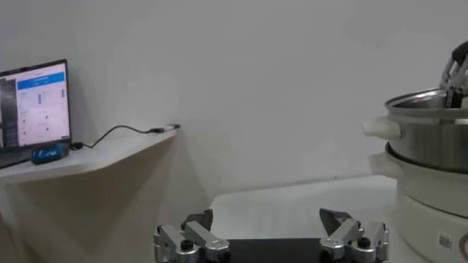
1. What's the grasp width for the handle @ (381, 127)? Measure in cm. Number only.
5
